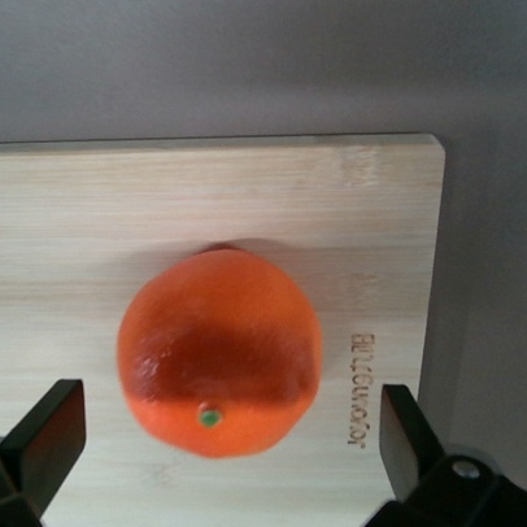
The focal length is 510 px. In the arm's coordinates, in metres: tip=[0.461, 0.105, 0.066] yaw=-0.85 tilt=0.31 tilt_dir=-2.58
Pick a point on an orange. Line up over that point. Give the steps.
Orange: pixel (218, 342)
Where the gripper would land: (233, 408)
Gap right in the picture ≈ -0.004 m
Gap up in the picture ≈ 0.022 m
Picture right, in the arm's axes = (cos(yaw), sin(yaw)) = (cos(-0.85), sin(-0.85)) = (0.660, -0.751)
Picture up, in the arm's axes = (-sin(yaw), cos(yaw)) = (0.751, 0.660)
Move = gap right · picture right + gap up · picture up = -0.004 · (0.660, -0.751) + 0.022 · (0.751, 0.660) = (0.014, 0.018) m
Goal = tip + move = (0.461, 0.105) + (0.014, 0.018) = (0.475, 0.123) m
Length of the move = √(0.014² + 0.018²) = 0.023 m
Lined up to begin with (within 0.02 m)? 0.023 ≥ 0.02, so no
